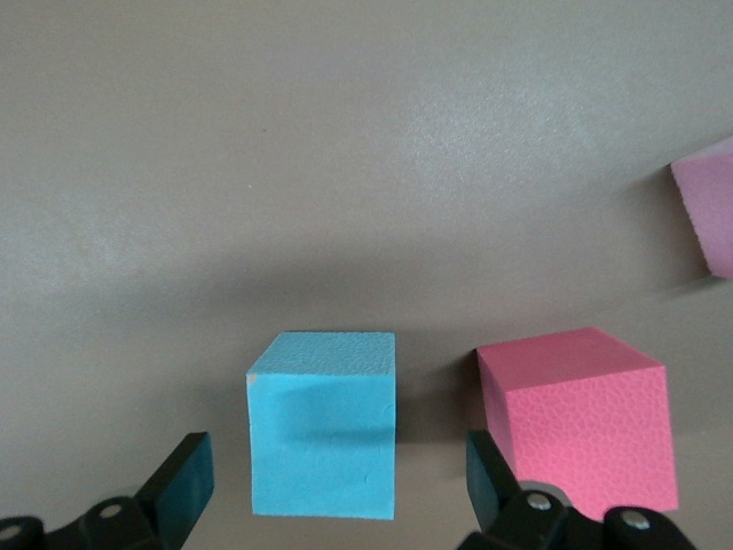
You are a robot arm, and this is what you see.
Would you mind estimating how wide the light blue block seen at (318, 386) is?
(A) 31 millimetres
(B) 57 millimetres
B
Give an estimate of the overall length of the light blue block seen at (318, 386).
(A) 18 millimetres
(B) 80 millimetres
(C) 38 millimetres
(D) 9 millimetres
B
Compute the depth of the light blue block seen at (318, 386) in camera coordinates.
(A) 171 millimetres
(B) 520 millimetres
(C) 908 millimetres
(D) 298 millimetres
A
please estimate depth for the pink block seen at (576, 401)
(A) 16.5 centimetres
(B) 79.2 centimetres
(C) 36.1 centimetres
A
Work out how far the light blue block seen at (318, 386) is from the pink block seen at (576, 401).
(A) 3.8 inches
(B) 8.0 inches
A
